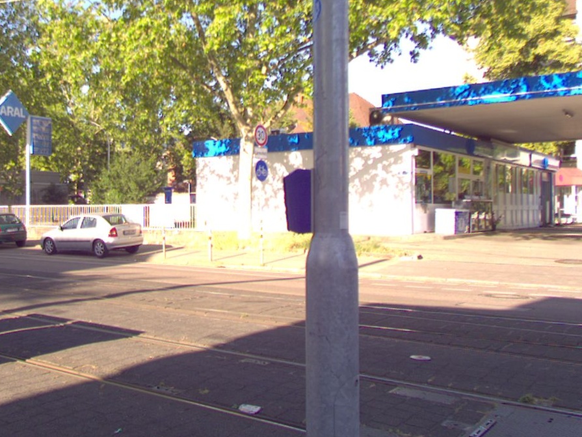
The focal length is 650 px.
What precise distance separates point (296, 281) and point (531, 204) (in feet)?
96.2

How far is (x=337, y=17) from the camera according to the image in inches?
75.6

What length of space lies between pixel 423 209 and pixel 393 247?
3.81 meters

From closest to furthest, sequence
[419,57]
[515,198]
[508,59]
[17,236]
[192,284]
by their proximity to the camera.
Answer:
1. [192,284]
2. [419,57]
3. [17,236]
4. [515,198]
5. [508,59]

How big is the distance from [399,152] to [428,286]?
37.3 feet

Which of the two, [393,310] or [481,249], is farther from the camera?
[481,249]

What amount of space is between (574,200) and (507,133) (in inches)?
905

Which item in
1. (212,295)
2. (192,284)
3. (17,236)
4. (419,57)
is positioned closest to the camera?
(212,295)

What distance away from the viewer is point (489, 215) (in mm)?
28939

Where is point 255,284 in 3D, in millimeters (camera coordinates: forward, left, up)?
(12293, 681, -1190)

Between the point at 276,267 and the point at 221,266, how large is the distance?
1.65 meters

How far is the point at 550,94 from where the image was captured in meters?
21.7

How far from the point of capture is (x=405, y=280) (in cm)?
1529

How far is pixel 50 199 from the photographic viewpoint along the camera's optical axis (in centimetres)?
5169

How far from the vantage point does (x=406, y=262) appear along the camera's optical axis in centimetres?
1785

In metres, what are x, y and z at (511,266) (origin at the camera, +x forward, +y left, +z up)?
(16.75, -5.04, -1.09)

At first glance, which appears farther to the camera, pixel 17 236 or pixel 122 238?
pixel 17 236

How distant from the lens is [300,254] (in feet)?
65.5

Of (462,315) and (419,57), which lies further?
(419,57)

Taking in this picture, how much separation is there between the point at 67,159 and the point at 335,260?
45730 millimetres

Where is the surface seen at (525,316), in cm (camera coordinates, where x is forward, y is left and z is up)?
(868, -276, -115)

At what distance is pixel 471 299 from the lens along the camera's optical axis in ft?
35.9

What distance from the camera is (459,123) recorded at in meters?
28.3
